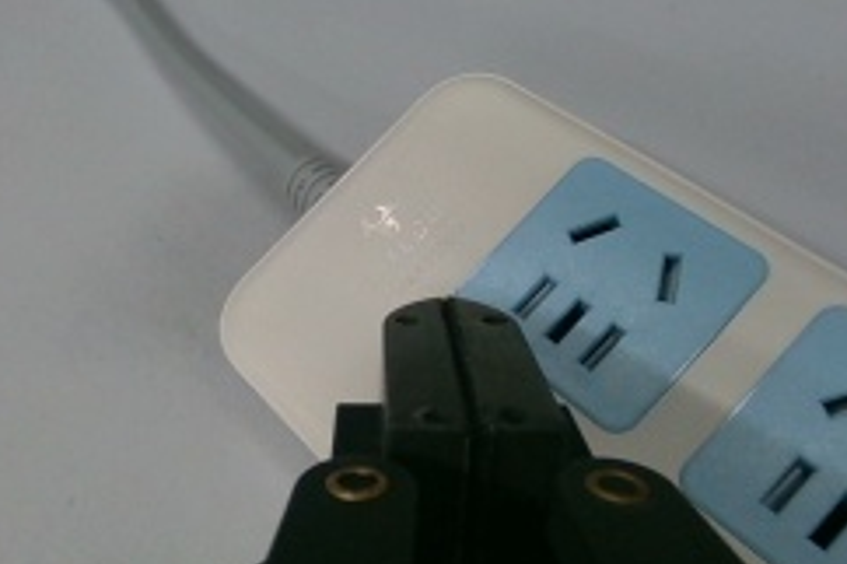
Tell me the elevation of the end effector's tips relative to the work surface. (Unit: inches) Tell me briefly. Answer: The drop is 1.4 in.
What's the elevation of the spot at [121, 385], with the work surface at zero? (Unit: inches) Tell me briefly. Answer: Its height is 0.0 in.
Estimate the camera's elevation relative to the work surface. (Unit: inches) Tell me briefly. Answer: It's 5.4 in up.
